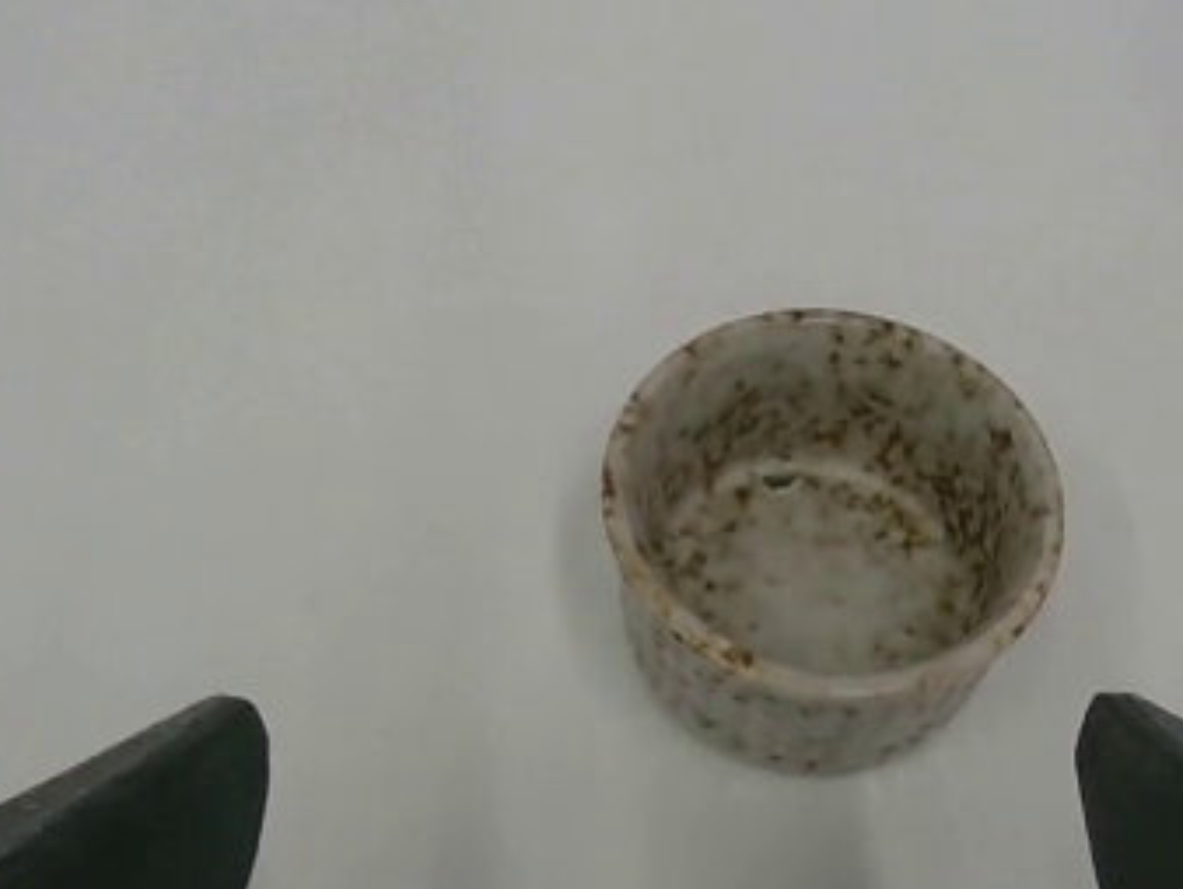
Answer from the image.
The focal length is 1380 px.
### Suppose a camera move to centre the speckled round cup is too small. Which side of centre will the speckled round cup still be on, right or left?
right

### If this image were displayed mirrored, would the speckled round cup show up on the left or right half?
left

